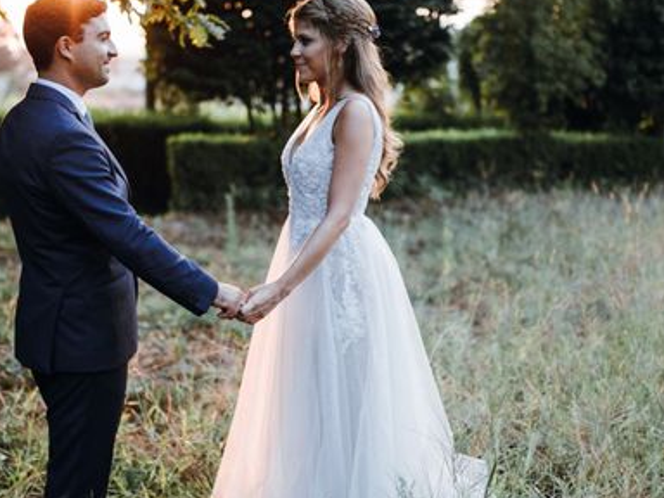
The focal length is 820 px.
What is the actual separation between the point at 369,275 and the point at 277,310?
0.41m

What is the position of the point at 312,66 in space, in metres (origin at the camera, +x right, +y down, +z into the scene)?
(-0.08, -0.75, 3.32)

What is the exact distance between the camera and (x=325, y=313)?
10.8 feet

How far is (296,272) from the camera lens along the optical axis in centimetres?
324

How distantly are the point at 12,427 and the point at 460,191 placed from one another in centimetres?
1104

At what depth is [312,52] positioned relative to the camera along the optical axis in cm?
328

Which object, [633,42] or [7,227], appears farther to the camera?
[633,42]

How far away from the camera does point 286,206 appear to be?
12.2 m

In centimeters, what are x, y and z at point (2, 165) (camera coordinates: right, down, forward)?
(-111, -28, 274)

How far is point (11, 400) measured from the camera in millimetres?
4886

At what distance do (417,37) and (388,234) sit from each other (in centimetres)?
420

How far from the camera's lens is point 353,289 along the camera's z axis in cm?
331

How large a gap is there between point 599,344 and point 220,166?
828cm

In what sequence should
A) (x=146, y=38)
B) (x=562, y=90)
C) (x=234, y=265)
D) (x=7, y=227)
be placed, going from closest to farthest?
(x=234, y=265), (x=7, y=227), (x=146, y=38), (x=562, y=90)

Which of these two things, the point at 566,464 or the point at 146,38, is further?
the point at 146,38

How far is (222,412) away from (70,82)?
2315 mm

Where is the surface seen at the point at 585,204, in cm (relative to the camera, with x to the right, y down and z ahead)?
(349, -61, 1123)

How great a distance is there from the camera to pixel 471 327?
18.5 feet

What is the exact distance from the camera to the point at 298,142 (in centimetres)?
348

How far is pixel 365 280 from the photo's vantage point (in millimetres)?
3313

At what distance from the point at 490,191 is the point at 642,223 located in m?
5.65

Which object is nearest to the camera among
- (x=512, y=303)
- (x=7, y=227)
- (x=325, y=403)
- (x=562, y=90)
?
(x=325, y=403)

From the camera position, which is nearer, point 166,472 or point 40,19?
point 40,19
